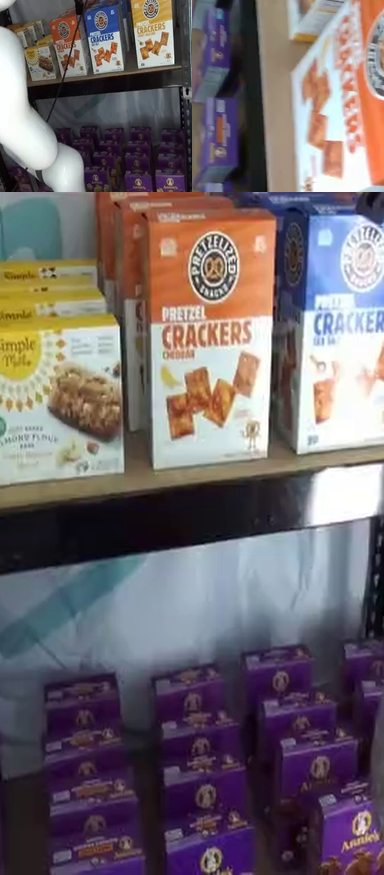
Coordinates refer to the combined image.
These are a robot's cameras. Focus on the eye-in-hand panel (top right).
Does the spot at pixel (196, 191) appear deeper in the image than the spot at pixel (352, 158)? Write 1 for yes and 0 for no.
1

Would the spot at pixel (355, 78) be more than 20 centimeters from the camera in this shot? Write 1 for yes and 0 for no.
1

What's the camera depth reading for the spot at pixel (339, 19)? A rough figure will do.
about 34 centimeters

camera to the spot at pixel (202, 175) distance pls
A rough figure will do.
about 91 centimeters

